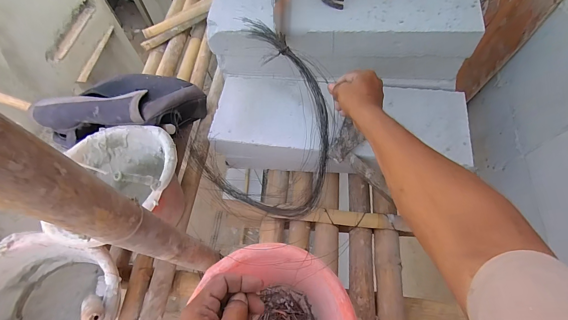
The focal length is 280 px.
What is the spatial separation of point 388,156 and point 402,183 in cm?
4.7

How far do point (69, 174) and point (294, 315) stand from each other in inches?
21.20

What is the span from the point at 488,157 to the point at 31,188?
0.92m

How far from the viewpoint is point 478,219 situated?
287mm

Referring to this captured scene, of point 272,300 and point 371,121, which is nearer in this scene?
point 371,121

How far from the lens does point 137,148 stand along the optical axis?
0.74 metres

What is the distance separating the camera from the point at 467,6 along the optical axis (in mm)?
582

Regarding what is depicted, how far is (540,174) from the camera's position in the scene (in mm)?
596

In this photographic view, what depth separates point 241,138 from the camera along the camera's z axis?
0.69 meters

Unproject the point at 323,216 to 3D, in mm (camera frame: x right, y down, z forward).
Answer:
(101, 144, 723)

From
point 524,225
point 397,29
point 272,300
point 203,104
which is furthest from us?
point 203,104

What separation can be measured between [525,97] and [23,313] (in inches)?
48.54

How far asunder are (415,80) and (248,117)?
0.42 m

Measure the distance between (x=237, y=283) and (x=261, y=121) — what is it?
452 millimetres

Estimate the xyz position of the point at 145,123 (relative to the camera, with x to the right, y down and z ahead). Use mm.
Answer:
(-329, -86, 678)

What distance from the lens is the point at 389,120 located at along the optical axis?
42.5cm

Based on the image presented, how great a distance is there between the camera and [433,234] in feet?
1.05

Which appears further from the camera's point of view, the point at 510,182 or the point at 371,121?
the point at 510,182

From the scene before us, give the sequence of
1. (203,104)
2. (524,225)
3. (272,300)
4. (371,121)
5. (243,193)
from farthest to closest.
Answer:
(203,104) > (243,193) > (272,300) > (371,121) > (524,225)

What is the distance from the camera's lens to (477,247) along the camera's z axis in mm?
283

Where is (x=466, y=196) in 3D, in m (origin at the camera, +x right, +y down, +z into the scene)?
(0.194, 0.039, 0.302)

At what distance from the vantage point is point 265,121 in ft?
2.33

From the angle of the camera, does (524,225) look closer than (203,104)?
Yes
